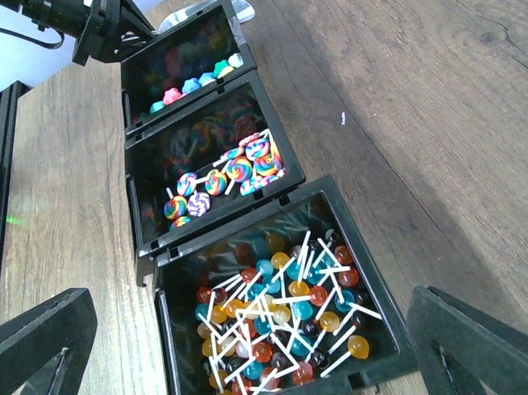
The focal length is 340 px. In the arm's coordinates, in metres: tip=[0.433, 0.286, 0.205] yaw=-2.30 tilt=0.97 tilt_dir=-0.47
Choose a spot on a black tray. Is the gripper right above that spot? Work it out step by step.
Black tray: at (213, 29)
Going straight down, the gripper lands at: (338, 342)
Offset right in the picture ≈ -0.089 m
Offset up in the picture ≈ 0.308 m
Picture right, in the arm's axes = (cos(yaw), sin(yaw)) = (cos(-2.30), sin(-2.30)) = (-0.666, -0.746)
Picture up, in the arm's axes = (-sin(yaw), cos(yaw)) = (0.746, -0.666)
Move = offset right · picture right + offset up · picture up = -0.089 · (-0.666, -0.746) + 0.308 · (0.746, -0.666) = (0.289, -0.139) m
New position = tip + move = (0.433, 0.286) + (0.289, -0.139) = (0.722, 0.147) m
Length of the move = √(0.289² + (-0.139)²) = 0.321 m
Lined up (within 0.02 m)? 0.321 ≥ 0.02, so no
